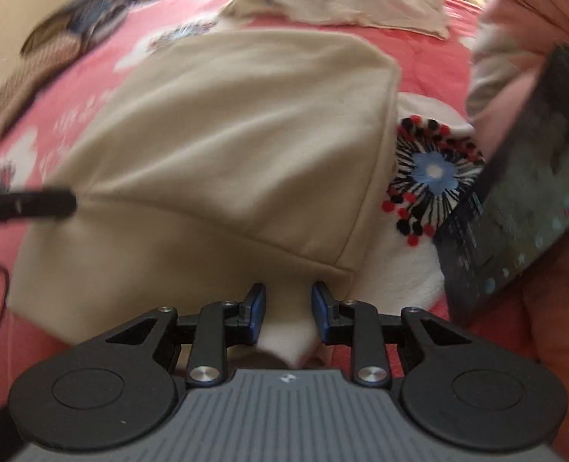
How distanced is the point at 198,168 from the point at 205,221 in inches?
1.09

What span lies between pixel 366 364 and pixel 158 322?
6.1 centimetres

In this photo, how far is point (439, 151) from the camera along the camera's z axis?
0.632ft

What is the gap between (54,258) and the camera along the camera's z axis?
129 millimetres

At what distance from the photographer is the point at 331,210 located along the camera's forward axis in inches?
5.37

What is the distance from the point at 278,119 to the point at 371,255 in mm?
104

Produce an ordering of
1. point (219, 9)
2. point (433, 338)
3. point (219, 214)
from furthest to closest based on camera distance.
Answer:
point (219, 9) → point (219, 214) → point (433, 338)

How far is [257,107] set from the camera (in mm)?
152

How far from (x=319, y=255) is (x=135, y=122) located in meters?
0.134

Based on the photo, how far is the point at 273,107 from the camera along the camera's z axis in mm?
152

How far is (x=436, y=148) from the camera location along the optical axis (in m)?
0.192

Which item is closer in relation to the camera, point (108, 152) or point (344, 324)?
point (344, 324)

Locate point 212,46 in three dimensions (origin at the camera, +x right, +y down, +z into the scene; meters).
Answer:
(-0.056, -0.141, 0.180)

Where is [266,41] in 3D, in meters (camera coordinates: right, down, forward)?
(-0.014, -0.139, 0.175)

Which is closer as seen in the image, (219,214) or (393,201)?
(219,214)

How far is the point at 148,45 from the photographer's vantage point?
0.437 m

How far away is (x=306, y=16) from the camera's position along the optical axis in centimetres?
36.2

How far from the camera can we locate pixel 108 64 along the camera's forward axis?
1.407 ft

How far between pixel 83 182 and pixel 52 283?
6.4cm

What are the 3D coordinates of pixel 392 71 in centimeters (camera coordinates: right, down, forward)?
(7.2, -10.7, 16.0)

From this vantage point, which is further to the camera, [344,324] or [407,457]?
[344,324]

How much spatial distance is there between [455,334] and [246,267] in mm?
94

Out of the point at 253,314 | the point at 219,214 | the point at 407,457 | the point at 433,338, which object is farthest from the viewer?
the point at 219,214
